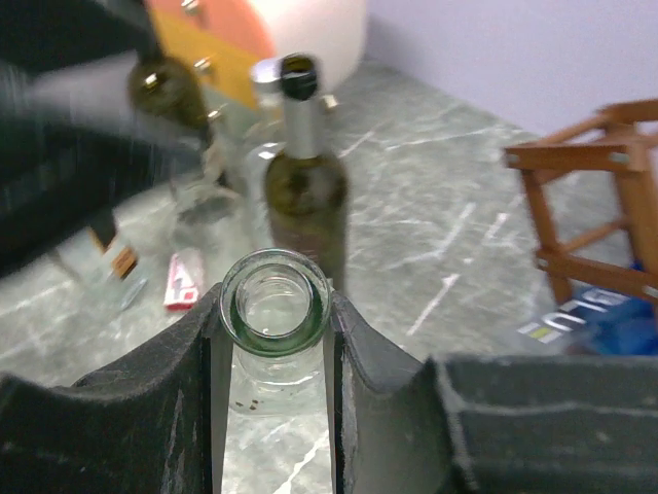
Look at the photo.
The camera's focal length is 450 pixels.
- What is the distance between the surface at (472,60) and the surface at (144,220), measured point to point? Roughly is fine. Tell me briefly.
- About 0.52 m, straight-line.
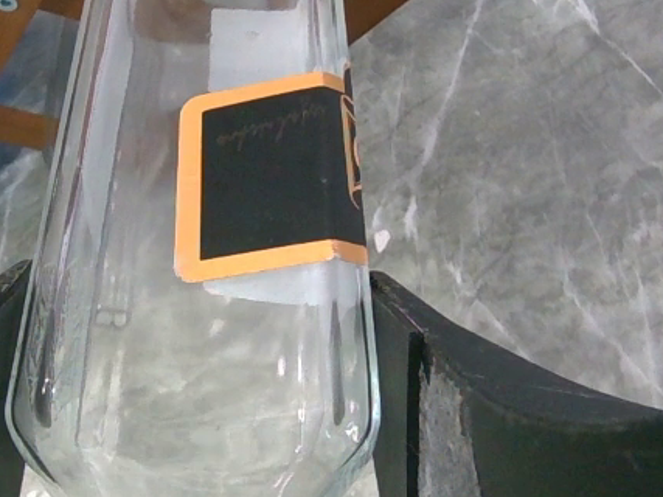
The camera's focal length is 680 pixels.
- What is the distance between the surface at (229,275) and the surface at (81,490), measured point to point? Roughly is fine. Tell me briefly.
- About 0.04 m, straight-line.
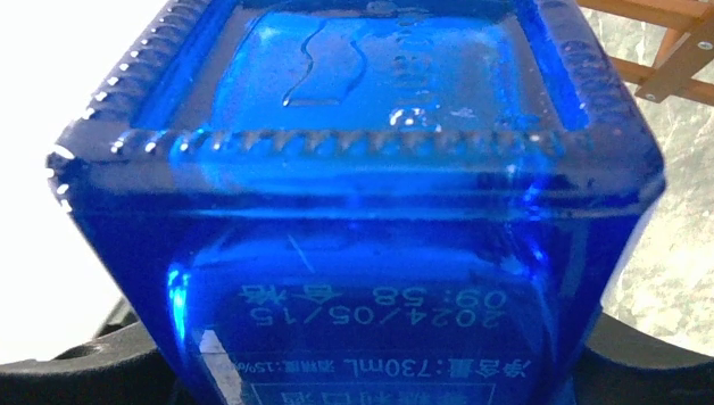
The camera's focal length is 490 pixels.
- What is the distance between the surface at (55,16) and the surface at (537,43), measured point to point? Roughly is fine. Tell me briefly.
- About 0.82 m, straight-line.
